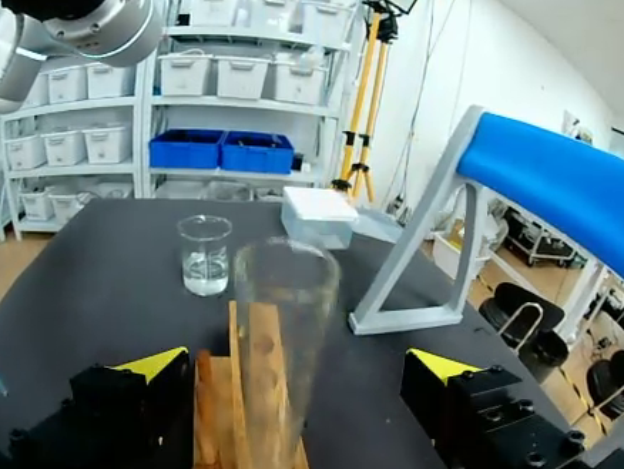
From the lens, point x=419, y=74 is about 7ft away.
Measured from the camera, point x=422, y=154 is 8ft away.
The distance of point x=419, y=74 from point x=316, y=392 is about 9ft.
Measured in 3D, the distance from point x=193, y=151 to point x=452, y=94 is 7ft.
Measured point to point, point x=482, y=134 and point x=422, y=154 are 8ft apart.
